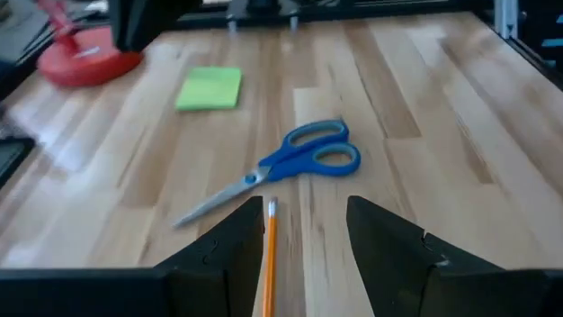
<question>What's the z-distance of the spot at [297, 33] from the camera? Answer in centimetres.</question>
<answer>The spot at [297, 33] has a depth from the camera of 49 cm.</answer>
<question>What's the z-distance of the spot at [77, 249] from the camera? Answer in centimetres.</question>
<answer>The spot at [77, 249] has a depth from the camera of 24 cm.</answer>
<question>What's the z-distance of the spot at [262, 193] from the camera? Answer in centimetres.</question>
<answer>The spot at [262, 193] has a depth from the camera of 27 cm.</answer>
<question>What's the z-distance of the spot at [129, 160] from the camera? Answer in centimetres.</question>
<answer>The spot at [129, 160] has a depth from the camera of 31 cm.</answer>
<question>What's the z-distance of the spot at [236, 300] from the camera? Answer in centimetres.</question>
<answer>The spot at [236, 300] has a depth from the camera of 7 cm.</answer>
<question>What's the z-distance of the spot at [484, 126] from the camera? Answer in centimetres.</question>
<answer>The spot at [484, 126] has a depth from the camera of 31 cm.</answer>
